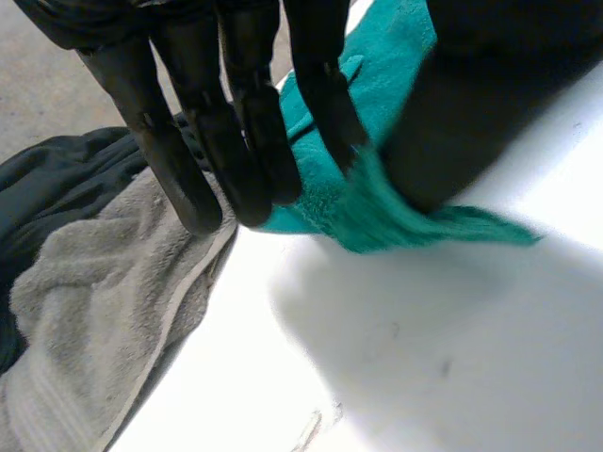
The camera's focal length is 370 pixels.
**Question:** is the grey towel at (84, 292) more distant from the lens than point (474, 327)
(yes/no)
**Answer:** Yes.

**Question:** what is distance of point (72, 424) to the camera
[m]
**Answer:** Estimated at 0.223m.

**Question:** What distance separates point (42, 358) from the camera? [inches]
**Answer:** Looks like 9.8in.

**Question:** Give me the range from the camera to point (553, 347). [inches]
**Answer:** It's about 4.0in away.

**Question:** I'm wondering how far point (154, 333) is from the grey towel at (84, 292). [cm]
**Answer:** About 8.6cm apart.

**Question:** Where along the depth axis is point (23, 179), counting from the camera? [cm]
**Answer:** 32.0cm from the camera.

